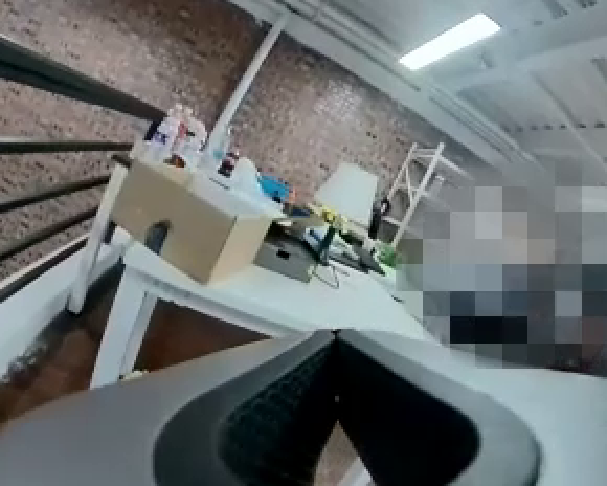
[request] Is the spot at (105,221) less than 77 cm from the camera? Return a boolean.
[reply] false
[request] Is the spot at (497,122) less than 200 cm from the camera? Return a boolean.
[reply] false
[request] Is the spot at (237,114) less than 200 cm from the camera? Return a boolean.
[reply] false
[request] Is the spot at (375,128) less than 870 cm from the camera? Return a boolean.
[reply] true
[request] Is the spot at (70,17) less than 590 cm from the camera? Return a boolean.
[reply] true
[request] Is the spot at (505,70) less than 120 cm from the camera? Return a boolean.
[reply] false
